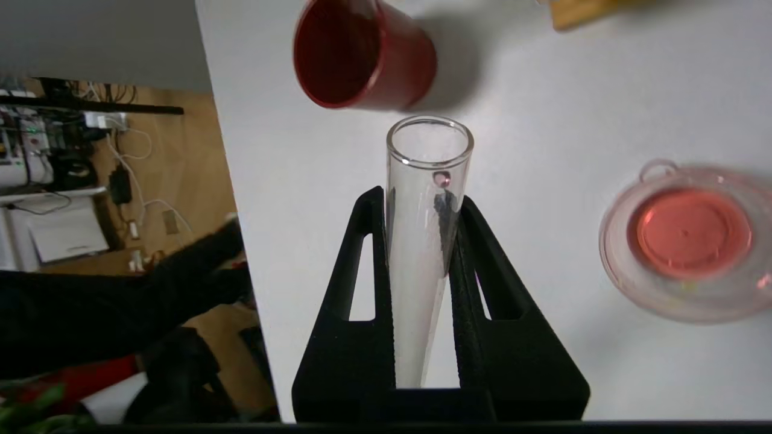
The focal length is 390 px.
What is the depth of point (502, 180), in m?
0.310
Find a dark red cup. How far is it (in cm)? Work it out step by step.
Pixel: (365, 56)
Edges: (294, 54), (435, 54)
Size in pixels = 435 - 294 = 141 px
Real size: about 11.2 cm
Distance from the camera = focal length * real size / size in pixels = 390 * 11.2 / 141 = 31.0 cm
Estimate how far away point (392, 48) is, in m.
0.256
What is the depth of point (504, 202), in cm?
31.1
